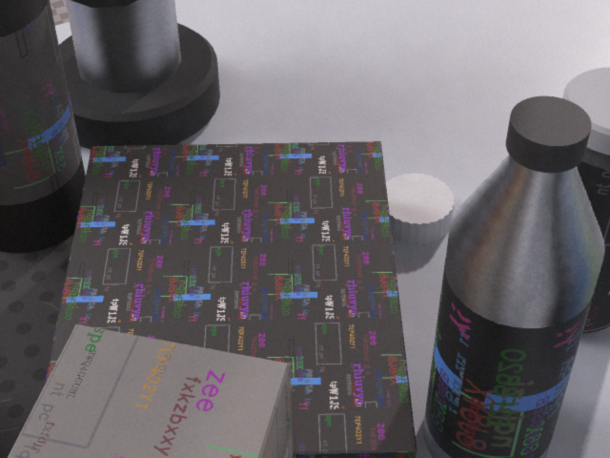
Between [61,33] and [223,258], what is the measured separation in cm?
34.0

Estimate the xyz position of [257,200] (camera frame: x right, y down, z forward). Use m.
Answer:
(-0.026, -0.015, 0.557)

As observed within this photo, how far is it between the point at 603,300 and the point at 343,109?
24.8 centimetres

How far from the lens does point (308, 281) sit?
514mm

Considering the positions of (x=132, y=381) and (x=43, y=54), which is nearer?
(x=132, y=381)

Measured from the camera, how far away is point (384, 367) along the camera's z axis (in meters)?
0.476

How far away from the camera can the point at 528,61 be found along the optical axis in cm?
75.8

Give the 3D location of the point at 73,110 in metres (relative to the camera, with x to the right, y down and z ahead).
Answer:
(-0.150, -0.077, 0.665)

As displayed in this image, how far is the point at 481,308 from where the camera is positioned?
1.377ft

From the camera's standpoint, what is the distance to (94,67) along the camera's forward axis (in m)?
0.665

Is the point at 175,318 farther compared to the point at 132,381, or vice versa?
the point at 175,318

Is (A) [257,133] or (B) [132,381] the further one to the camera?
(A) [257,133]

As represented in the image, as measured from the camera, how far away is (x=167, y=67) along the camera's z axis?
678mm

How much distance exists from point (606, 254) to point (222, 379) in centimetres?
27.7

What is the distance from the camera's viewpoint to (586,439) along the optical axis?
20.60 inches

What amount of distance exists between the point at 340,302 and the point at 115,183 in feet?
0.495

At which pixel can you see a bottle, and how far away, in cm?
(515,292), 40.4 cm

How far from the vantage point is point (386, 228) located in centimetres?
54.1
